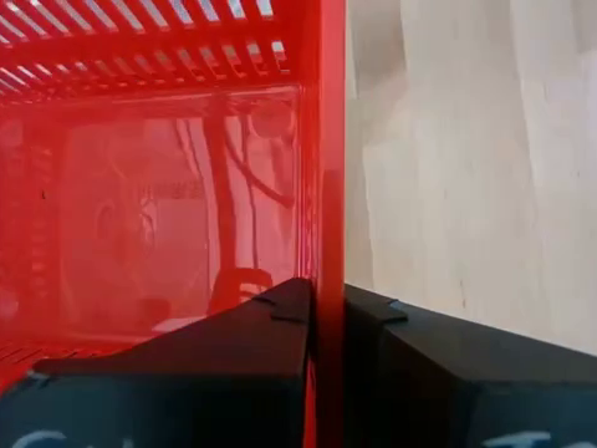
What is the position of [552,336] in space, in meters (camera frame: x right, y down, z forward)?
(0.216, 0.096, 0.351)

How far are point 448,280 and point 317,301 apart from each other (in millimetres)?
321

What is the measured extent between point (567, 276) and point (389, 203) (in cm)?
16.4

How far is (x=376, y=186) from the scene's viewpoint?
408 millimetres

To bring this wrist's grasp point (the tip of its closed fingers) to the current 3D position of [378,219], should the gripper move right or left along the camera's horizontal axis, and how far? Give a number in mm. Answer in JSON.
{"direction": "right", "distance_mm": 75}

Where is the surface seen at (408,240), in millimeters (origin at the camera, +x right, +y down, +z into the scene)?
(104, 16, 391)

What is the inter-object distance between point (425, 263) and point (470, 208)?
6.7cm

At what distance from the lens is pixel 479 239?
0.379m

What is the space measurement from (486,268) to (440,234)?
49 millimetres

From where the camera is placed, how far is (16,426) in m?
0.036

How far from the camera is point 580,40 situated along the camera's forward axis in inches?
15.99

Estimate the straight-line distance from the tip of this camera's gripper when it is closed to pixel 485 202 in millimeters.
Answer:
327

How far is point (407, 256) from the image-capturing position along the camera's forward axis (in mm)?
388

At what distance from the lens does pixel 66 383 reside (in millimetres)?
34

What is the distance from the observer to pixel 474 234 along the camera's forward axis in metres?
0.381

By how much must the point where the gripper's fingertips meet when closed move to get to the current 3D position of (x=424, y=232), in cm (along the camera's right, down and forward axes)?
(11.6, -1.3, 28.0)

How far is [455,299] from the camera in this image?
37.2 cm

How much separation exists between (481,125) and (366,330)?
0.386 m

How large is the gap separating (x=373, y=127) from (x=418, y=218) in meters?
0.105

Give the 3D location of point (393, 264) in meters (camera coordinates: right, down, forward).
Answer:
(0.090, 0.039, 0.389)

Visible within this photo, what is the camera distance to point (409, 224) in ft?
1.294

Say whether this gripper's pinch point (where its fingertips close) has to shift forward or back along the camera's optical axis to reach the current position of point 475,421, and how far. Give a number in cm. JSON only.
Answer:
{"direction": "back", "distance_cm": 7.1}
